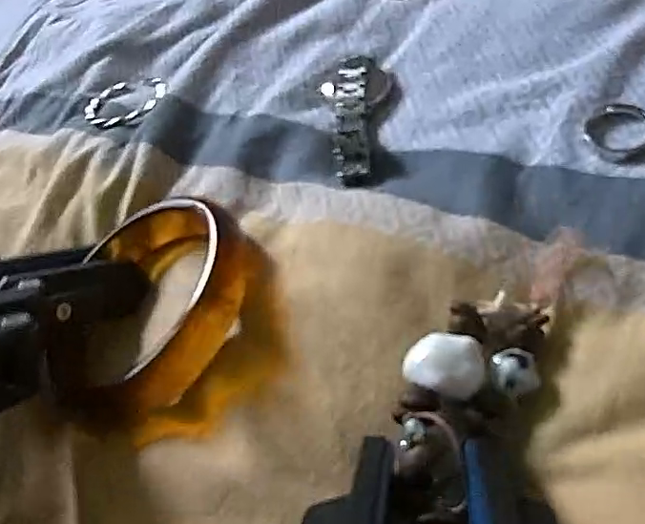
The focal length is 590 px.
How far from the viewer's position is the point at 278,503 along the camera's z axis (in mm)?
115

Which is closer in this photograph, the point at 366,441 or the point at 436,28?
the point at 366,441

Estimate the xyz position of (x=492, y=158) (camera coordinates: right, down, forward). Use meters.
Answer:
(0.046, -0.029, 0.155)

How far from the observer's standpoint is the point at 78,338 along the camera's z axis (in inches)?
6.28

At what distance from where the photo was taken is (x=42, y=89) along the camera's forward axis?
1.016 feet

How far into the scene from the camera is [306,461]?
12.1 centimetres

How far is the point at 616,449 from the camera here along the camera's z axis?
96 mm

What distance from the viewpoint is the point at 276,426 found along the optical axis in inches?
5.06

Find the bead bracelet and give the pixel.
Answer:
(470, 366)

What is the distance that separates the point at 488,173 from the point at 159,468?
113 millimetres

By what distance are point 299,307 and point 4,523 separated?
0.11m

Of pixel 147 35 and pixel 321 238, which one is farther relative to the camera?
pixel 147 35

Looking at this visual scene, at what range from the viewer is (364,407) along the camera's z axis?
0.410 feet

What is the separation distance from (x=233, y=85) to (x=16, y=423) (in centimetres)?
14.6

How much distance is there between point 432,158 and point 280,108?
0.07 metres

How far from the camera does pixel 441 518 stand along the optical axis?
100 millimetres

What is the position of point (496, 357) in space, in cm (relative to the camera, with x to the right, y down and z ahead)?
(3.6, 2.0, 11.7)

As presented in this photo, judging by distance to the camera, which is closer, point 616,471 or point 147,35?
point 616,471
